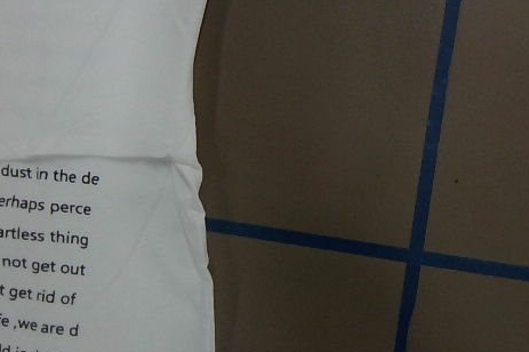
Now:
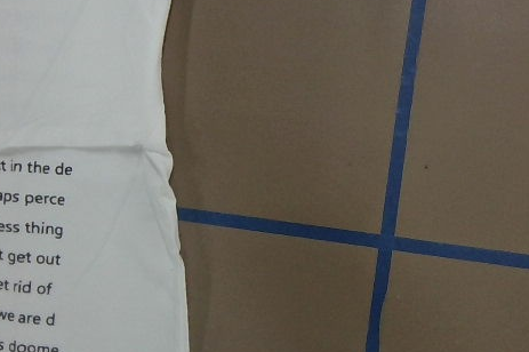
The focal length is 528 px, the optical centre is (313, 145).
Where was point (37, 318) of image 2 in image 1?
[60, 328]
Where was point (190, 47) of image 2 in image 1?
[218, 56]
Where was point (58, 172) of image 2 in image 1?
[85, 181]
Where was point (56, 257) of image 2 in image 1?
[81, 267]
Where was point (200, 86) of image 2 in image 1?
[228, 95]
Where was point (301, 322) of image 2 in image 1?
[328, 337]
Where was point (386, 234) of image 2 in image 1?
[415, 249]
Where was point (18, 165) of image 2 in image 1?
[44, 172]
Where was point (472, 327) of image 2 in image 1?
[503, 344]
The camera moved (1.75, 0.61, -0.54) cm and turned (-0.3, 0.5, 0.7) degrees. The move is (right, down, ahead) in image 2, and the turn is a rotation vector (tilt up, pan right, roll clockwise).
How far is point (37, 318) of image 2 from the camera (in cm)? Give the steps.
Same point in image 1: (60, 328)
Lens distortion: small
Corrected for the turn = (60, 328) rotated by (0.3, -0.5, -0.7) degrees = (57, 329)
Parallax in x = 57 - 37 = 20 px
Pixels from centre = 57 - 313 = -256 px
Depth = (focal length * move right - pixels from centre * move ahead) / parallax = (528 * 1.75 - (-256) * (-0.54)) / 20 = (924 - 138.24) / 20 = 785.76 / 20 = 39.3 cm
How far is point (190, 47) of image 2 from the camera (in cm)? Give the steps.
Same point in image 1: (218, 56)
Lens distortion: small
Corrected for the turn = (218, 56) rotated by (0.3, -0.5, -0.7) degrees = (212, 54)
Parallax in x = 212 - 190 = 22 px
Pixels from centre = 212 - 313 = -101 px
Depth = (focal length * move right - pixels from centre * move ahead) / parallax = (528 * 1.75 - (-101) * (-0.54)) / 22 = (924 - 54.54) / 22 = 869.46 / 22 = 39.5 cm
